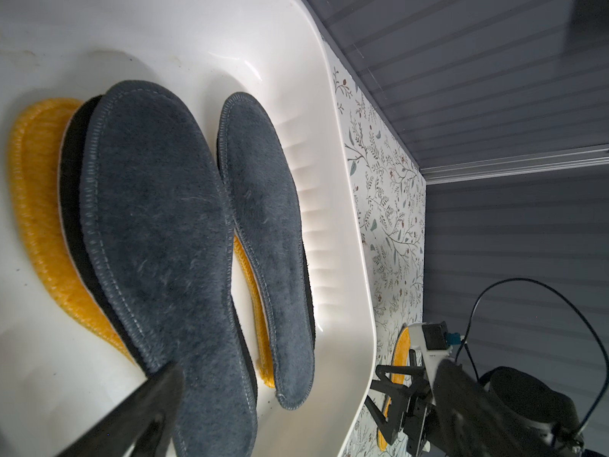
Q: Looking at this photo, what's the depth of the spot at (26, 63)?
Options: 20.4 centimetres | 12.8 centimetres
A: 12.8 centimetres
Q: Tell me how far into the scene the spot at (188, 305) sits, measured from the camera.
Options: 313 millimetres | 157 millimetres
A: 157 millimetres
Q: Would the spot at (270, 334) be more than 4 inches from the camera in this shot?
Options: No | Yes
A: Yes
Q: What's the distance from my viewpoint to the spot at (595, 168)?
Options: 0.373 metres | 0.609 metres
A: 0.609 metres
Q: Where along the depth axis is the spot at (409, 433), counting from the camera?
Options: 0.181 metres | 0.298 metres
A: 0.298 metres
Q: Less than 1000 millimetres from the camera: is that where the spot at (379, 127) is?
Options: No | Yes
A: Yes
